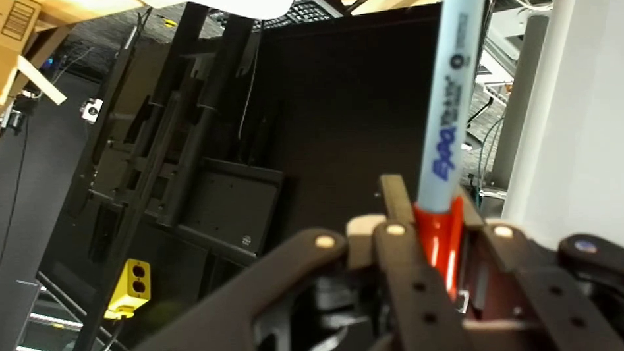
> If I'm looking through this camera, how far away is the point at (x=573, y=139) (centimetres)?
Around 94.0 centimetres.
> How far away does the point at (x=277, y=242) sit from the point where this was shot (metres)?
About 0.888 metres.
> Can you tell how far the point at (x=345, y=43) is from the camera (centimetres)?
It's roughly 91.4 centimetres from the lens.
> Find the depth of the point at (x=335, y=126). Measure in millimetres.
Depth: 874 millimetres.
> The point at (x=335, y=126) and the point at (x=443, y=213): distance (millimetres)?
Around 743 millimetres.
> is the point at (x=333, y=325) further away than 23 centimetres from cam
No.
